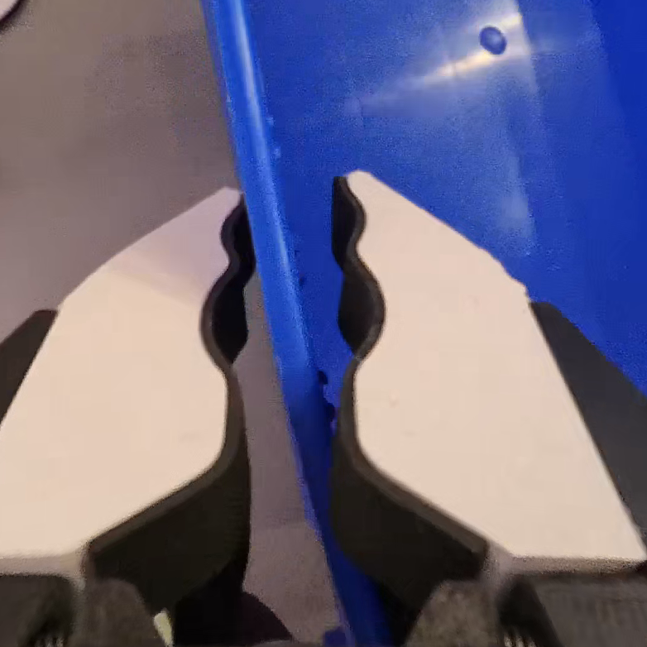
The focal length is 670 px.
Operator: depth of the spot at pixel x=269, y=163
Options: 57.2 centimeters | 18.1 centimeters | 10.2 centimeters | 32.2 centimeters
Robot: 10.2 centimeters
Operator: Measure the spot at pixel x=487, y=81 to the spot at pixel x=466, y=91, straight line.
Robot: 0.9 centimeters.
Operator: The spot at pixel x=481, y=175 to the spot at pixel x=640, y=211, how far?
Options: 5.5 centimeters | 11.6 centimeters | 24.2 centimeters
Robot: 5.5 centimeters
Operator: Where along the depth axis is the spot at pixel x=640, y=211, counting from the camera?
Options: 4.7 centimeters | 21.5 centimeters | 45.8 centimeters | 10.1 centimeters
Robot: 21.5 centimeters
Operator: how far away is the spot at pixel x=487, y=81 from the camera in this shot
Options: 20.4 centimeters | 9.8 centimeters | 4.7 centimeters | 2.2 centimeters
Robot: 20.4 centimeters
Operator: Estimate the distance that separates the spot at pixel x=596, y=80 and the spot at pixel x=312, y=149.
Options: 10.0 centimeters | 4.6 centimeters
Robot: 10.0 centimeters
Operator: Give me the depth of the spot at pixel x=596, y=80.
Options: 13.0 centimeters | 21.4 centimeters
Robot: 21.4 centimeters
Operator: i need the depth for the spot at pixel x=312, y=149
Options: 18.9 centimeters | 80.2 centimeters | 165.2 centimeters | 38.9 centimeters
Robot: 18.9 centimeters
